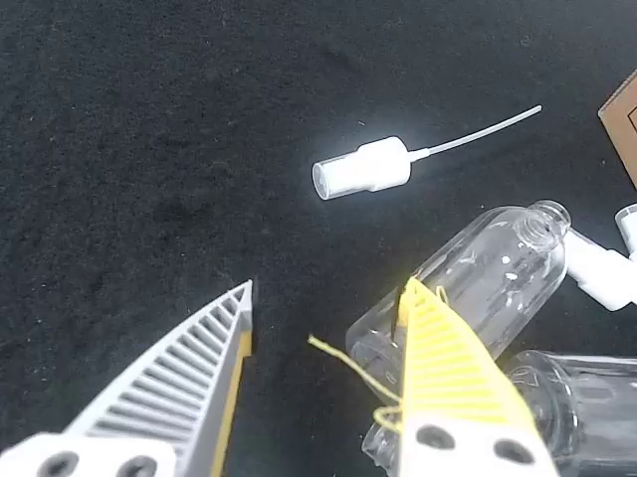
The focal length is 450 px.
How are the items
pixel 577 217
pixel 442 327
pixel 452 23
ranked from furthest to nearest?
1. pixel 452 23
2. pixel 577 217
3. pixel 442 327

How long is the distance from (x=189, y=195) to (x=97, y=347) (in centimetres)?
7.7

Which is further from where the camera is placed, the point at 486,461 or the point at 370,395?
the point at 370,395

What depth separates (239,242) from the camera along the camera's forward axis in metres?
0.20

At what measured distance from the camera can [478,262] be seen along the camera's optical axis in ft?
0.58

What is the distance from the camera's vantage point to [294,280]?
0.639ft

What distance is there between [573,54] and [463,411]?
1.123 ft

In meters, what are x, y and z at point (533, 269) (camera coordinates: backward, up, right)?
(-0.175, -0.014, 0.087)

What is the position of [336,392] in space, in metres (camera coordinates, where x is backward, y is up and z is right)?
(-0.173, -0.060, 0.011)

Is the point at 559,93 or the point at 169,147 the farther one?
the point at 559,93

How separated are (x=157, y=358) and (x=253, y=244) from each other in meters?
0.11

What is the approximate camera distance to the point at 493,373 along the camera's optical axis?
9.8 centimetres

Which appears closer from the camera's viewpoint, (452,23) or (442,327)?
(442,327)

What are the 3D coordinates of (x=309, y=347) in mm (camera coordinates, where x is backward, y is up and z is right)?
(-180, -45, 0)

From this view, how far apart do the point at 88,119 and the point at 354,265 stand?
150 mm

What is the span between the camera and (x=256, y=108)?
0.813ft

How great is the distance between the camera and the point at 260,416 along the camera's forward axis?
0.538 feet

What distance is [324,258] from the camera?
0.20 meters

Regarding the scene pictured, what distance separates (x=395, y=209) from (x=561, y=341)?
0.10m

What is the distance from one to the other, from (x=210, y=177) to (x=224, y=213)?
0.02 m

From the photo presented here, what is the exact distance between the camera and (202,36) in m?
0.27

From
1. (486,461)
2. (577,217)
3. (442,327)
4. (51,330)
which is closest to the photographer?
(486,461)

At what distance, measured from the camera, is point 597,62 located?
33.7cm
